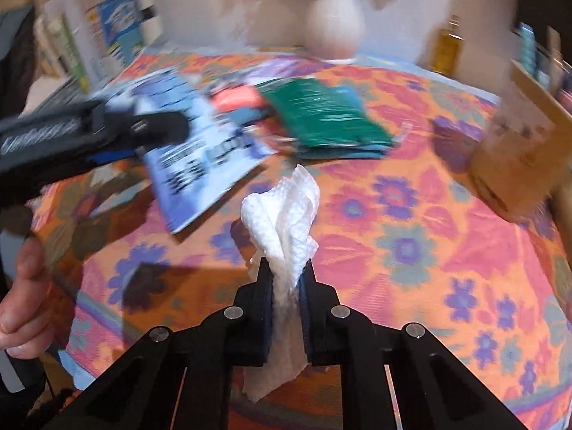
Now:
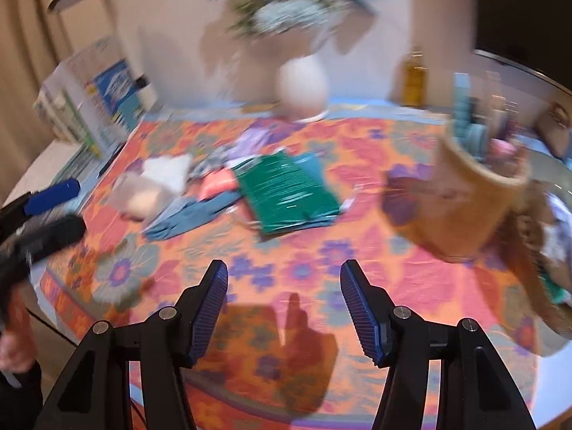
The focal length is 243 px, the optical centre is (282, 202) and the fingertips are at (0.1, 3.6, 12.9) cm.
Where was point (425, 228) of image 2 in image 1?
[485, 177]
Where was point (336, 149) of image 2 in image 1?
[374, 90]
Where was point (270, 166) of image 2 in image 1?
[304, 86]
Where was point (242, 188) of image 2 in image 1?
[268, 105]
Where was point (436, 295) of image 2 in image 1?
[502, 253]
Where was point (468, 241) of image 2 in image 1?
[534, 193]
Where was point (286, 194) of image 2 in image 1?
[330, 112]
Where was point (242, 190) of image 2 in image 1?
[269, 106]
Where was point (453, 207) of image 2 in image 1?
[528, 147]
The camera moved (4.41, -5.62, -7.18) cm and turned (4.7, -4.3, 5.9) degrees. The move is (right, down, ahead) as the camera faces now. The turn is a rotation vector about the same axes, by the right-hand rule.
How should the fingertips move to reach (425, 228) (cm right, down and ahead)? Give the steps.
Same point in image 1: (485, 177)
Lens distortion: too large to triangulate
Depth ≈ 21.5 cm
Right of the camera ≈ 14.5 cm
Down from the camera ≈ 2.6 cm
From the fingertips = (right, down, depth) − fingertips = (14.5, 2.6, 21.5) − (0.1, 3.6, 12.9) = (14.4, -1.0, 8.6) cm
Between the fingers? no
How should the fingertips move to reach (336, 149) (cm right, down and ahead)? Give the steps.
Same point in image 1: (374, 90)
Lens distortion: too large to triangulate
Depth ≈ 34.9 cm
Right of the camera ≈ 8.1 cm
Down from the camera ≈ -7.8 cm
From the fingertips = (right, down, depth) − fingertips = (8.1, -7.8, 34.9) − (0.1, 3.6, 12.9) = (8.0, -11.4, 22.0) cm
Between the fingers? no
